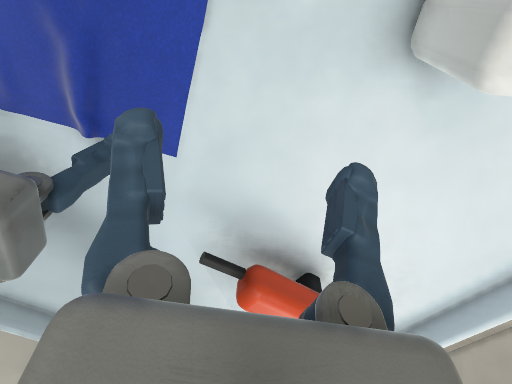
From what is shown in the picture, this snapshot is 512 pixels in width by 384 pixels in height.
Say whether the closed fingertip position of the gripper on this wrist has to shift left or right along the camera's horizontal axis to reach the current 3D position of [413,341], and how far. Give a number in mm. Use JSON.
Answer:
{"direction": "right", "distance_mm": 32}

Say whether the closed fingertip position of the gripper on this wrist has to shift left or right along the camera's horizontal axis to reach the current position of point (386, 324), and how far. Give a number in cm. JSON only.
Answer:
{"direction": "right", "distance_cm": 3.6}

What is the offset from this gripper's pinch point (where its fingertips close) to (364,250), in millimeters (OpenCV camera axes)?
(36, 33, -30)

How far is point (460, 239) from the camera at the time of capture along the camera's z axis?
1.269 feet

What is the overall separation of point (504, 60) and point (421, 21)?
0.315 feet

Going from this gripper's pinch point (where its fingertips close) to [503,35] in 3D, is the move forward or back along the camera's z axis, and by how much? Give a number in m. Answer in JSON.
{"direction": "forward", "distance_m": 0.026}

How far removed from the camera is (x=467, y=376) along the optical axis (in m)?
1.898

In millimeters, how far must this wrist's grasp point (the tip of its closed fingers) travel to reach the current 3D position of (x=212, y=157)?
209

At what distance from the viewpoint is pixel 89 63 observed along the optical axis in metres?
0.263

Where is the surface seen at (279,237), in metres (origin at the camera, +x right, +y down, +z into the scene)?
(0.032, 0.063, 0.396)

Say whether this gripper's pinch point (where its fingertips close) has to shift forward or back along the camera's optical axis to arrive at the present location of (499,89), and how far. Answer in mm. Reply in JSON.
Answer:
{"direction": "forward", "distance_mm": 38}

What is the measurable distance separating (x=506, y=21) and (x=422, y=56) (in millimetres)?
81

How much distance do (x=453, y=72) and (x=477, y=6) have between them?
0.119 ft

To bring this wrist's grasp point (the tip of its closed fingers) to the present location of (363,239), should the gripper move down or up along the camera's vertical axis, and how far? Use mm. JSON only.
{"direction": "down", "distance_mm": 30}

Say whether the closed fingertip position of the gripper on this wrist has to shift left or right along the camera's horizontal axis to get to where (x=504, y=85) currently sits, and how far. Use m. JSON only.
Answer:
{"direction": "right", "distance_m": 0.137}

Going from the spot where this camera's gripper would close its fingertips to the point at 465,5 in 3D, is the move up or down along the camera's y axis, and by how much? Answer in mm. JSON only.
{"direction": "up", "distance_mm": 100}

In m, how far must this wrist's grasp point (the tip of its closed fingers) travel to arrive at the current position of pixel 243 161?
0.205

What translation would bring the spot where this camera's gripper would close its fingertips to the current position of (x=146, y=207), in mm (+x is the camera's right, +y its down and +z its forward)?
(-29, 19, -41)

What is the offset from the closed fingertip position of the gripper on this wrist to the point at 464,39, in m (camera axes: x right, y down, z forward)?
(0.127, -0.077, 0.051)

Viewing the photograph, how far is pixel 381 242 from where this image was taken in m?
0.395
